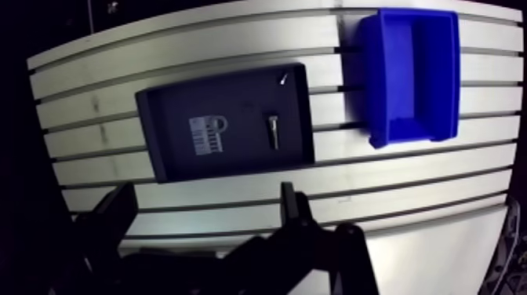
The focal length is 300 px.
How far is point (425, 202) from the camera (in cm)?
42.5
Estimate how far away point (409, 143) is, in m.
0.394
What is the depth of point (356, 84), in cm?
37.1
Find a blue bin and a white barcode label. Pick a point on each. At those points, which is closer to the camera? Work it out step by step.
Blue bin: at (408, 36), depth ≈ 33.9 cm
White barcode label: at (207, 125), depth ≈ 38.1 cm
Comparison: 33.9 < 38.1
Closer to the camera: blue bin
